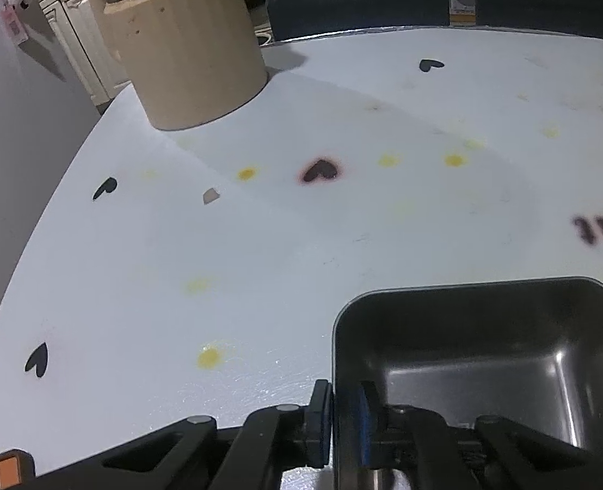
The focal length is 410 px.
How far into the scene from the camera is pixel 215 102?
38.6cm

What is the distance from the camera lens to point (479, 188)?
0.267 m

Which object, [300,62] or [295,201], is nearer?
[295,201]

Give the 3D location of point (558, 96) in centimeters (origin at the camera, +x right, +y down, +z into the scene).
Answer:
(24.6, -15.6, 32.4)

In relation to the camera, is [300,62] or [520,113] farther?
[300,62]

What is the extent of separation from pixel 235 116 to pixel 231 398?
0.928 ft

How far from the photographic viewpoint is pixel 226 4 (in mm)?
332

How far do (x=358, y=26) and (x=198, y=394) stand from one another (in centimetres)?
81.5

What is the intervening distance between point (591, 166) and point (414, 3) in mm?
635

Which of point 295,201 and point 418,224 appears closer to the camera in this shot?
point 418,224

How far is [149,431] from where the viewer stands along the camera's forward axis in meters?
0.208

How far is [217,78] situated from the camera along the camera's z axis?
371mm

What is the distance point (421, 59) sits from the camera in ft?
1.317

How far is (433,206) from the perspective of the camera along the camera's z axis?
26.5 cm

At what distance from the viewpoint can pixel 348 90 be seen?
0.381 m

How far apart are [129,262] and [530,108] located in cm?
36.8

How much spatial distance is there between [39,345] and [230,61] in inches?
12.06

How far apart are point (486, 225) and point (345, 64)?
267mm

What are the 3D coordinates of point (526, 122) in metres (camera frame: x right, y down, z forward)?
(0.191, -0.113, 0.305)

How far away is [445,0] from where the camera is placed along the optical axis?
69.7 cm

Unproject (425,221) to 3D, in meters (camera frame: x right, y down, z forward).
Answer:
(0.081, -0.017, 0.258)

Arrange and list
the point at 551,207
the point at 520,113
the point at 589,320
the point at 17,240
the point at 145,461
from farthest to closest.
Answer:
the point at 17,240 → the point at 520,113 → the point at 551,207 → the point at 589,320 → the point at 145,461

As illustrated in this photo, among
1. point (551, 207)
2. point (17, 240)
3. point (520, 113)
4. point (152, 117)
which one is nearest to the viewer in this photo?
point (551, 207)
